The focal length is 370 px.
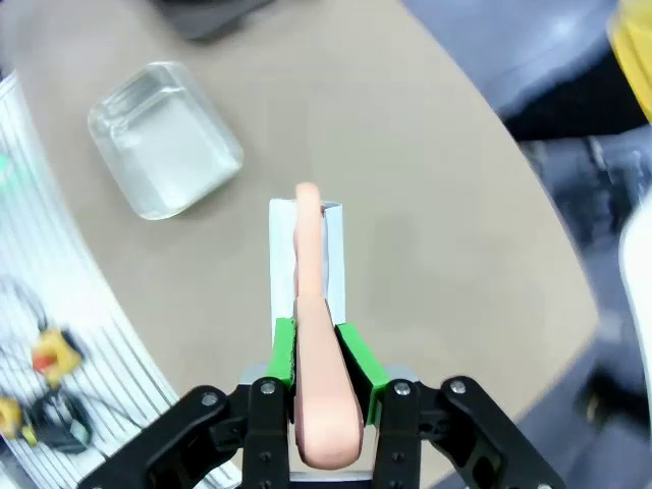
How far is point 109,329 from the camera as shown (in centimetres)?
55.4

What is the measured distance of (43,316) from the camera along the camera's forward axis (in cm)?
53.6

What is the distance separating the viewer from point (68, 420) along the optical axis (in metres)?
0.507

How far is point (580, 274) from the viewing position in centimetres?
49.4

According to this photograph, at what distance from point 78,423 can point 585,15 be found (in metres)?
2.788

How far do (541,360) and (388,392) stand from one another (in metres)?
0.494

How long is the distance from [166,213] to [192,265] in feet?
0.235

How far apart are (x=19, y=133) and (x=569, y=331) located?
3.547 ft

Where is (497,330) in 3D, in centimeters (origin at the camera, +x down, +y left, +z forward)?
(11.2, -24.0, 47.4)

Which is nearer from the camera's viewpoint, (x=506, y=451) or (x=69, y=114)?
(x=506, y=451)

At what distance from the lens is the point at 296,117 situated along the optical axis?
45.7 cm

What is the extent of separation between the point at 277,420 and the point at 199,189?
38.8 centimetres

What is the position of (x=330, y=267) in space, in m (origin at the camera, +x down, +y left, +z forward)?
(0.010, -0.002, 0.216)

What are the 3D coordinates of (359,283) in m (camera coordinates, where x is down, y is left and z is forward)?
(0.041, -0.040, 0.455)

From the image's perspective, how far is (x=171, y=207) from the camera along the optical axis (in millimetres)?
432

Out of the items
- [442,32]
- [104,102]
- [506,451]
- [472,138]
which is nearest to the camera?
[506,451]

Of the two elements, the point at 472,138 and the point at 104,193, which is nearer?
the point at 104,193

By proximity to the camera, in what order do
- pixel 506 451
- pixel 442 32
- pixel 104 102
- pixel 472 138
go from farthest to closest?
pixel 442 32, pixel 472 138, pixel 104 102, pixel 506 451

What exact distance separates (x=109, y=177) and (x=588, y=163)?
5.791 feet

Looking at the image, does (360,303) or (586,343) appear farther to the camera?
(586,343)

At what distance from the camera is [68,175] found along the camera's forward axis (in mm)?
419

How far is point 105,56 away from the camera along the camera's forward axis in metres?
0.431

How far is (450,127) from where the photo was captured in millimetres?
480
